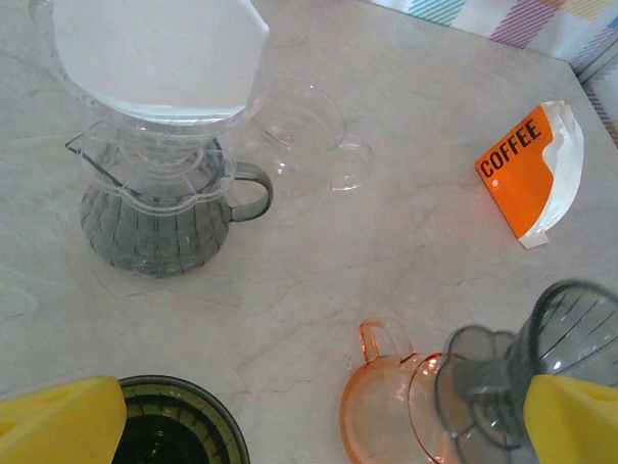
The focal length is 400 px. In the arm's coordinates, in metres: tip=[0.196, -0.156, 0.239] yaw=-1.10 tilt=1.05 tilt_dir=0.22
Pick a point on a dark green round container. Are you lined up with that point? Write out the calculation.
Dark green round container: at (175, 450)
Where the gripper would land, going straight down: (216, 447)
Error right in the picture ≈ -0.018 m
Error up in the picture ≈ 0.000 m
Picture right, in the arm's axes = (cos(yaw), sin(yaw)) = (cos(-1.10), sin(-1.10)) = (0.454, -0.891)
Picture up, in the arm's axes = (-sin(yaw), cos(yaw)) = (0.891, 0.454)
Move = error right × picture right + error up × picture up = -0.018 × (0.454, -0.891) + 0.000 × (0.891, 0.454) = (-0.008, 0.016) m
Target = tip + move = (0.196, -0.156) + (-0.008, 0.016) = (0.188, -0.140) m
Distance to move = √((-0.008)² + 0.016²) = 0.018 m
Lined up (within 0.02 m)? 0.018 < 0.02, so yes
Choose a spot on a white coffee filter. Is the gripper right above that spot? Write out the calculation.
White coffee filter: at (154, 52)
Where the gripper would land, going straight down: (216, 447)
Error right in the picture ≈ -0.065 m
Error up in the picture ≈ 0.152 m
Picture right, in the arm's axes = (cos(yaw), sin(yaw)) = (cos(-1.10), sin(-1.10)) = (0.454, -0.891)
Picture up, in the arm's axes = (-sin(yaw), cos(yaw)) = (0.891, 0.454)
Move = error right × picture right + error up × picture up = -0.065 × (0.454, -0.891) + 0.152 × (0.891, 0.454) = (0.106, 0.127) m
Target = tip + move = (0.196, -0.156) + (0.106, 0.127) = (0.302, -0.029) m
Distance to move = √(0.106² + 0.127²) = 0.165 m
Lined up (within 0.02 m)? 0.165 ≥ 0.02, so no
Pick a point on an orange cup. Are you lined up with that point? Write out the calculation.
Orange cup: at (393, 434)
Where the gripper would land, going straight down: (216, 447)
Error right in the picture ≈ 0.153 m
Error up in the picture ≈ 0.018 m
Picture right, in the arm's axes = (cos(yaw), sin(yaw)) = (cos(-1.10), sin(-1.10)) = (0.454, -0.891)
Picture up, in the arm's axes = (-sin(yaw), cos(yaw)) = (0.891, 0.454)
Move = error right × picture right + error up × picture up = 0.153 × (0.454, -0.891) + 0.018 × (0.891, 0.454) = (0.085, -0.128) m
Target = tip + move = (0.196, -0.156) + (0.085, -0.128) = (0.281, -0.284) m
Distance to move = √(0.085² + (-0.128)²) = 0.154 m
Lined up (within 0.02 m)? 0.154 ≥ 0.02, so no
